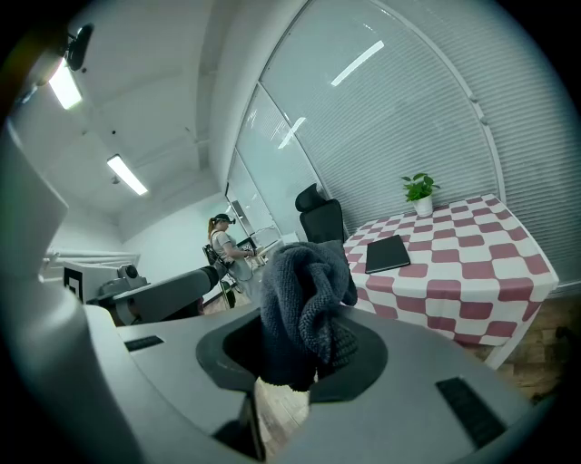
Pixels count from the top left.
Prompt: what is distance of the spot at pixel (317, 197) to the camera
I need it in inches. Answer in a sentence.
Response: The camera sees the spot at pixel (317, 197) at a depth of 39.8 inches.

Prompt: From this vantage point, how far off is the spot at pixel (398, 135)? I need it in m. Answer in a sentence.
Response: The z-distance from the camera to the spot at pixel (398, 135) is 0.528 meters.

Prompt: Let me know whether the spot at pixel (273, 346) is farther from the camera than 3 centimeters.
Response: yep

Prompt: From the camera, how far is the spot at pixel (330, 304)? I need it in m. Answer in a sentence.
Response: In this image, the depth of the spot at pixel (330, 304) is roughly 0.080 meters.

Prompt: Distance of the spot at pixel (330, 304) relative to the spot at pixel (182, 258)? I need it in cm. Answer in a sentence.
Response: A string stretched from the spot at pixel (182, 258) to the spot at pixel (330, 304) would measure 397.3 centimeters.

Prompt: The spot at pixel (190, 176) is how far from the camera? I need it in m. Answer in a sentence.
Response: The spot at pixel (190, 176) sits 3.138 meters from the camera.

